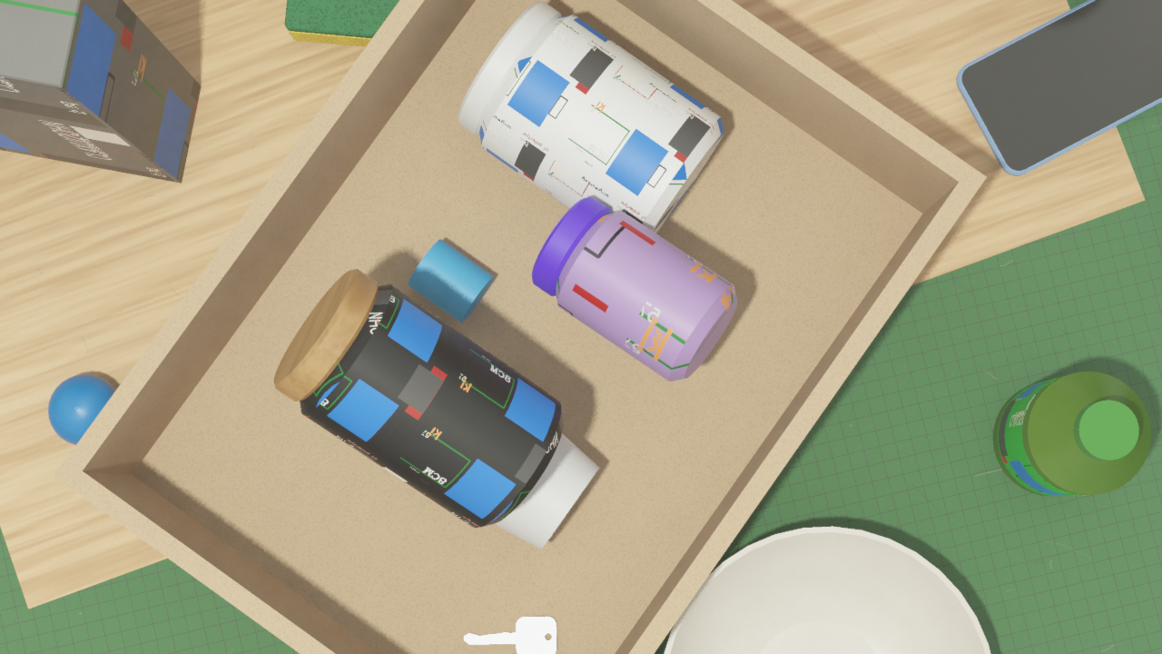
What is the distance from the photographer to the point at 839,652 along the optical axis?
1176 millimetres

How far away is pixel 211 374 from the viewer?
3.907 feet

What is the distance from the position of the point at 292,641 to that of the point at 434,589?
13.5cm

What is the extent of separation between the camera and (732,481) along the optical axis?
3.887 ft

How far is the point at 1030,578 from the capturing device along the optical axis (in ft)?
3.88

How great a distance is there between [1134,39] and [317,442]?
1.698 ft

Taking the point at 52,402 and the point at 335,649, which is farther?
the point at 52,402

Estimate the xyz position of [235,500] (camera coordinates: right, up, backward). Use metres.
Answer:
(-0.194, -0.097, -1.185)

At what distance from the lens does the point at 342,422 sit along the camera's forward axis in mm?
1029

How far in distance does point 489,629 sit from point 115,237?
12.13 inches

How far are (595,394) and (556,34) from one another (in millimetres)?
206

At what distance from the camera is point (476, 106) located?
113.2 cm

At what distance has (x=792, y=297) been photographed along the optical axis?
1.19 metres

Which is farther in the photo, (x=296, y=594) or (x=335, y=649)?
(x=296, y=594)

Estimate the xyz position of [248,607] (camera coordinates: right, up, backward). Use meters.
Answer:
(-0.168, -0.141, -1.063)

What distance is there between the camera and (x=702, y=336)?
107.4 cm
